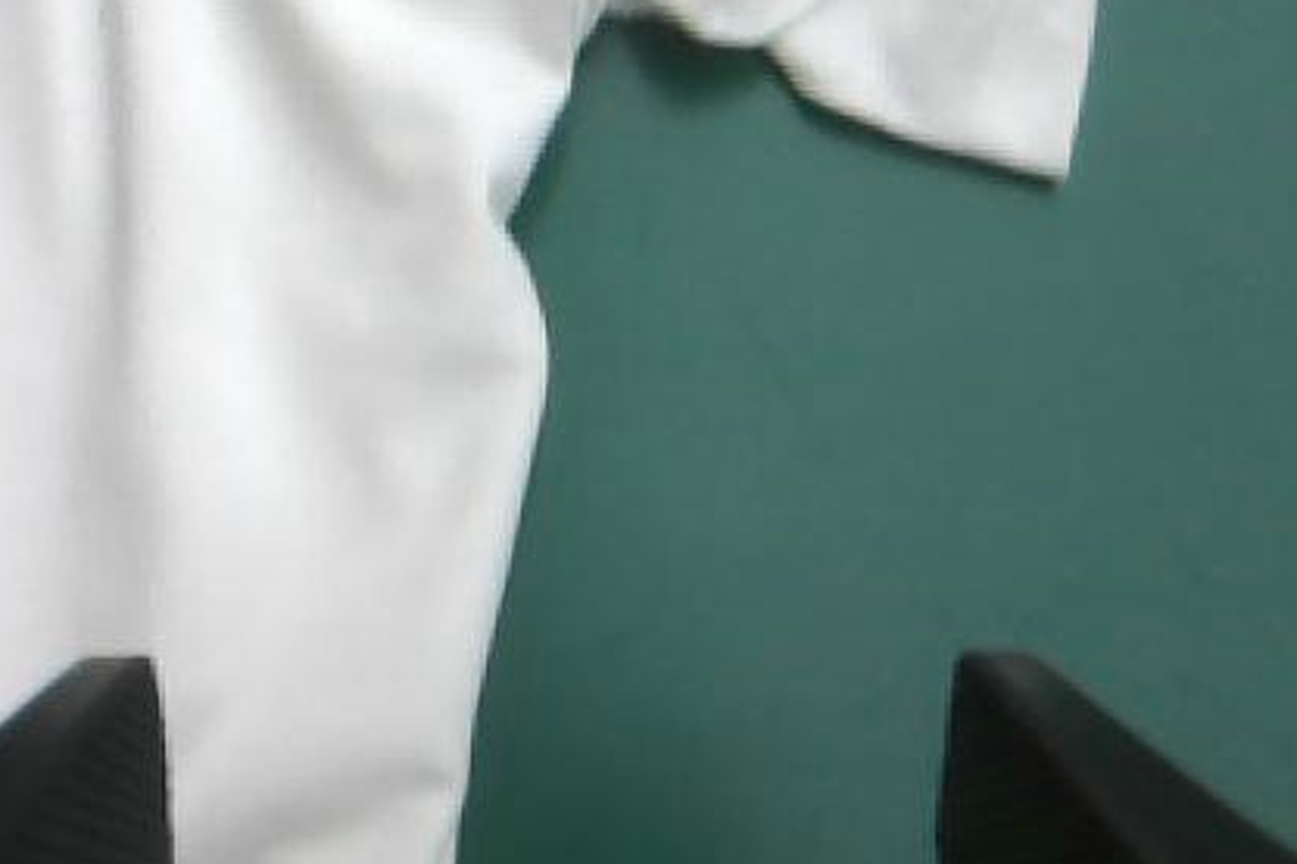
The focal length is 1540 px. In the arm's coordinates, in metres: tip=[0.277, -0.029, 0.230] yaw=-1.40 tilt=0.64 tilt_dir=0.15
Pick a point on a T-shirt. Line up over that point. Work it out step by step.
T-shirt: at (241, 341)
Spot straight below the gripper: (557, 781)
Gap right in the picture ≈ -0.055 m
Gap up in the picture ≈ 0.079 m
Picture right, in the arm's axes = (cos(yaw), sin(yaw)) = (cos(-1.40), sin(-1.40)) = (0.170, -0.985)
Picture up, in the arm's axes = (-sin(yaw), cos(yaw)) = (0.985, 0.170)
Move = gap right × picture right + gap up × picture up = -0.055 × (0.170, -0.985) + 0.079 × (0.985, 0.170) = (0.068, 0.068) m
New position = tip + move = (0.277, -0.029) + (0.068, 0.068) = (0.345, 0.039) m
Distance to move = √(0.068² + 0.068²) = 0.096 m
Lined up before moving (within 0.02 m)? 0.096 ≥ 0.02, so no
